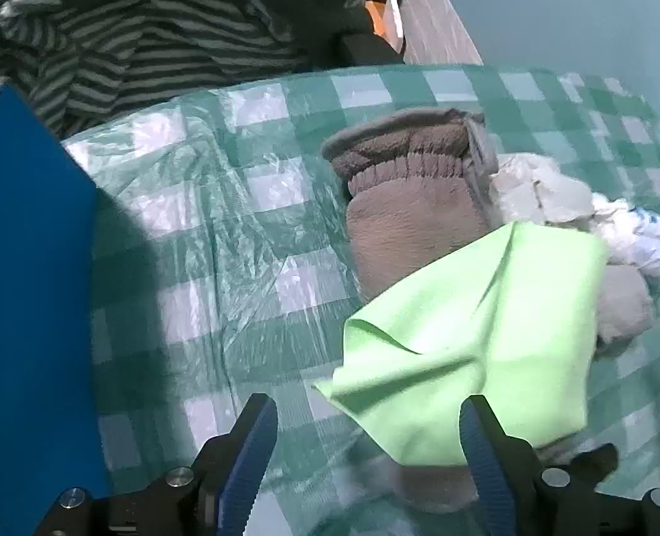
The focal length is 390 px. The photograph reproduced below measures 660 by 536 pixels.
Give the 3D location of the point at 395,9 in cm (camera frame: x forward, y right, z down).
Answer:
(66.0, 11.8, -53.5)

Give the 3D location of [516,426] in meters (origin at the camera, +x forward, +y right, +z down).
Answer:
(0.158, 0.088, 0.075)

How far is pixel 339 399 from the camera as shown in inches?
7.20

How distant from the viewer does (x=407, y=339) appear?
0.15 m

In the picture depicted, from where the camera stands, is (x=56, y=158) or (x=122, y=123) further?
(x=122, y=123)

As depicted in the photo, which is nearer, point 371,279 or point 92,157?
point 371,279

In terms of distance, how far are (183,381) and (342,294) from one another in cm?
9.8

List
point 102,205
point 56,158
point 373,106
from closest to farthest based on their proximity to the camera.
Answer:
point 56,158 < point 102,205 < point 373,106

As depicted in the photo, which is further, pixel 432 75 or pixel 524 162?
pixel 432 75

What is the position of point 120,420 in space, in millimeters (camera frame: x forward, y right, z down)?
(179, -117, 80)

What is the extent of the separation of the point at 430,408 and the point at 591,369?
142mm

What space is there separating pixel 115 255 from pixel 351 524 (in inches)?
7.90

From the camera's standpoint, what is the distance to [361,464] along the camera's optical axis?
18.5 centimetres

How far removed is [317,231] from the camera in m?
0.22

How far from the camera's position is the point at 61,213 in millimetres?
165

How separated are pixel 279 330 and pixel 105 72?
37.3 centimetres

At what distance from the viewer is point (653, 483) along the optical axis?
7.42 inches

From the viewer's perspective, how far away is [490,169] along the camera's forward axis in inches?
6.36

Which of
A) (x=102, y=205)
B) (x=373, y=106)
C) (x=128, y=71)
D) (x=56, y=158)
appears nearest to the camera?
(x=56, y=158)

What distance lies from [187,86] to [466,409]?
0.44 metres

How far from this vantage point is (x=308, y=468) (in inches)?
7.19

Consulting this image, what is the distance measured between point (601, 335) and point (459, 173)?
0.13 metres

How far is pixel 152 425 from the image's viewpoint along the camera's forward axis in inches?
7.10
